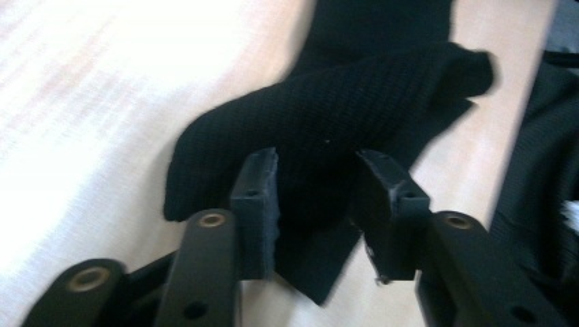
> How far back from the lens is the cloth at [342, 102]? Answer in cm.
10.1
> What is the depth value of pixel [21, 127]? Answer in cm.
10.9
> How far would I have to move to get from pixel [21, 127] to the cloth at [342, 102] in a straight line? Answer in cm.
11.8
